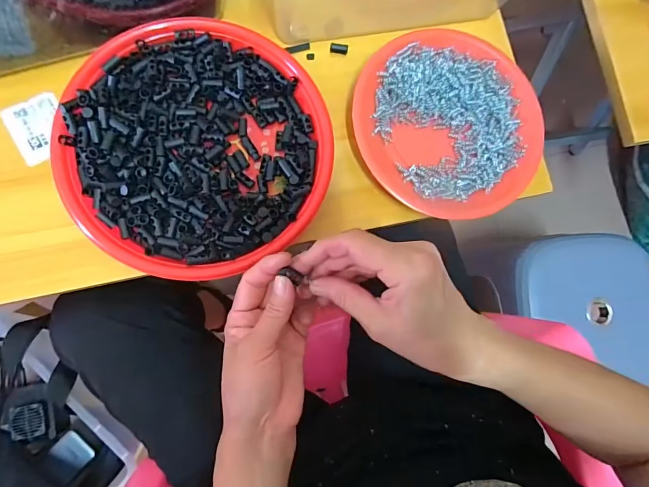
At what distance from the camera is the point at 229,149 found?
1.184 ft

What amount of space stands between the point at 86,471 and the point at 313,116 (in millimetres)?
551

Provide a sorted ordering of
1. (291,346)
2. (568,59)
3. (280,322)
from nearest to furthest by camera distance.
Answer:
(280,322)
(291,346)
(568,59)

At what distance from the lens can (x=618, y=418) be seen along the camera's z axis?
28.6cm

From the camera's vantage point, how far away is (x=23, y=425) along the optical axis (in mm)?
488

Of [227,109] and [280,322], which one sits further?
[227,109]

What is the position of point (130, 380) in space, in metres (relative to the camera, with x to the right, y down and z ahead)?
(-0.203, 0.143, 0.387)

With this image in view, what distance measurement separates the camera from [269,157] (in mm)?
361

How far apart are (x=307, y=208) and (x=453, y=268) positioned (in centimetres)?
20.7

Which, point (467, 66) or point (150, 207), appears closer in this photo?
point (150, 207)

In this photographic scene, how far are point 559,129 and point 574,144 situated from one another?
0.11 meters

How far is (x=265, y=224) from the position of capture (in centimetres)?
34.2

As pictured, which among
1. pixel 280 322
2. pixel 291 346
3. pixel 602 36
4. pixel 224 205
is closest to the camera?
pixel 280 322

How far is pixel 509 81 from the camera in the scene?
400 mm

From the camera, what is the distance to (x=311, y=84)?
1.185 ft

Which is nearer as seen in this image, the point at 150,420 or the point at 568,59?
the point at 150,420

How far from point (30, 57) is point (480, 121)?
44.2 cm

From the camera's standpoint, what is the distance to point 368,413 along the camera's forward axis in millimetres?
371

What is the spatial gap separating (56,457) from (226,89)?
20.80 inches

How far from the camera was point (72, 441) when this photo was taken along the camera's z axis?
503 millimetres

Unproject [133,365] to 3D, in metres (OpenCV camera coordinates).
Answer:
(-0.201, 0.128, 0.390)

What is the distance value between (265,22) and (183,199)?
21.0 centimetres

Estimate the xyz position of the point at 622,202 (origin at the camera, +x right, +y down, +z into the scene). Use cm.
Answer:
(78.2, -10.8, 101.8)
